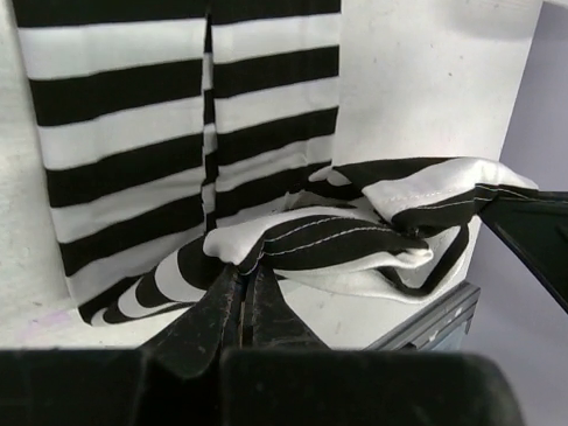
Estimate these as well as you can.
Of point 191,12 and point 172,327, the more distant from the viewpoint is point 191,12.
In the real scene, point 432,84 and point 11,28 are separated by 34.8 centimeters, point to point.
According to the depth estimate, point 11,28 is 17.6 centimeters from the camera.
